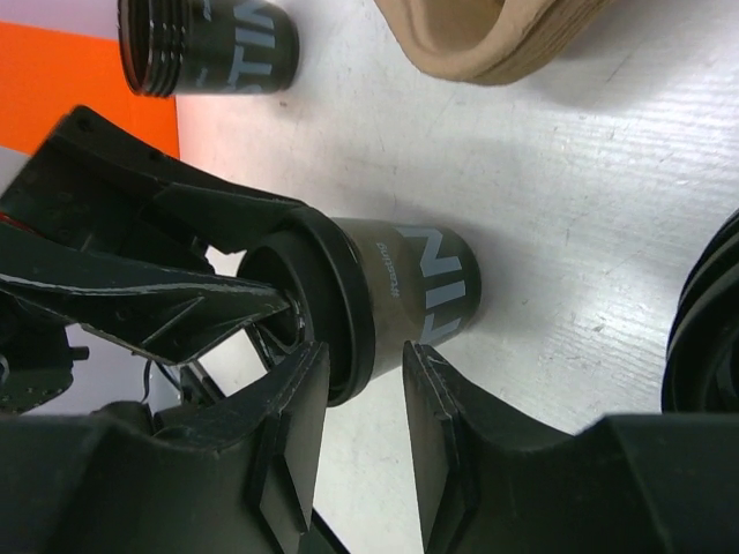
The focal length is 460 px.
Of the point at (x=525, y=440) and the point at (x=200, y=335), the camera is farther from the point at (x=200, y=335).
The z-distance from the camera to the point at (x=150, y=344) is 212 mm.
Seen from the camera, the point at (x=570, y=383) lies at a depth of 210 mm.
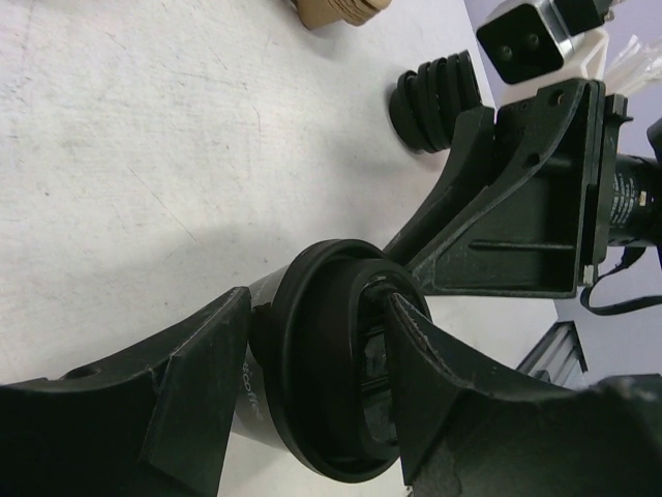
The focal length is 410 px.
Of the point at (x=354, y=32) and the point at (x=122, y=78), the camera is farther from the point at (x=354, y=32).
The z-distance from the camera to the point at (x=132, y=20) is 225 mm.
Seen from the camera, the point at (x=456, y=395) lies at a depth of 63 mm.
